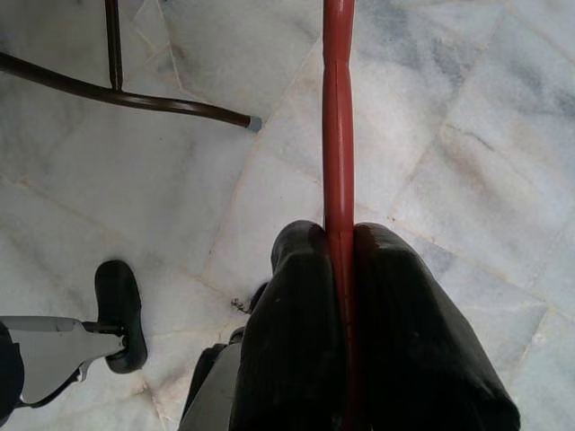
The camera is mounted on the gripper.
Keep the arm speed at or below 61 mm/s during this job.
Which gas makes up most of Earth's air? Nitrogen makes up most of Earth's air.
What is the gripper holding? The gripper is holding a thin red rod-like object.
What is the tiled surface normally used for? walking on
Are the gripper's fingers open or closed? closed
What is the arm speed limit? The arm speed limit is 61 mm/s.
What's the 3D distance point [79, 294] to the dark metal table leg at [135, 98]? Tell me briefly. Going straight from point [79, 294] to the dark metal table leg at [135, 98] covers 0.367 metres.
